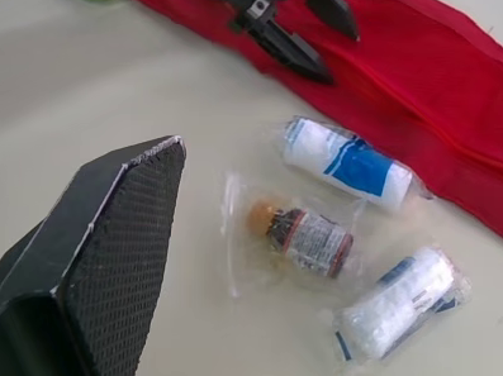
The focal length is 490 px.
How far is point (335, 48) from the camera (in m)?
0.392
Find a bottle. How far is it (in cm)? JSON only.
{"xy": [308, 238], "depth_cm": 28.5}
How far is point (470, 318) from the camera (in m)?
0.277
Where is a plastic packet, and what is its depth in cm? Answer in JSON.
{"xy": [327, 151], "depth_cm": 31.1}
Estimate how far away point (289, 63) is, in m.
0.366
